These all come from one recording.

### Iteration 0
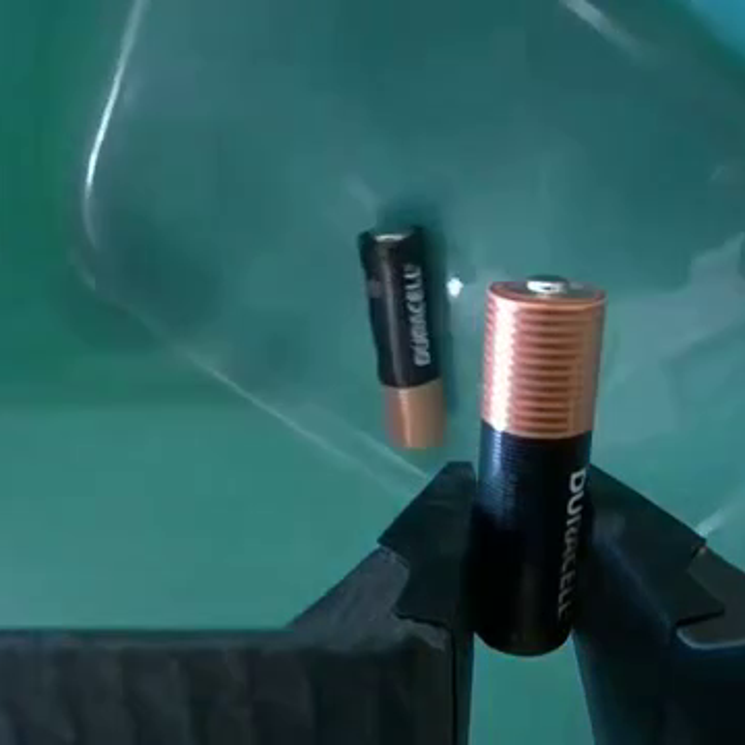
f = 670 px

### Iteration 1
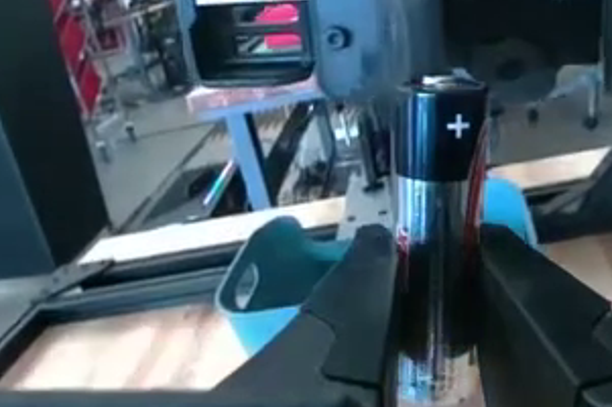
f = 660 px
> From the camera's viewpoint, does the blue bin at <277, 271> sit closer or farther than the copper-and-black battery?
Farther.
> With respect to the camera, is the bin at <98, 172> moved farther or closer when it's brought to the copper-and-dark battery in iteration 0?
Closer.
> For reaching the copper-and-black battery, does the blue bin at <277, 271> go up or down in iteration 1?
Up.
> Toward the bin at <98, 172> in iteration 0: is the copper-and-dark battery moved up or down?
Up.
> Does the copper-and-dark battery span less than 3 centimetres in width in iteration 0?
Yep.
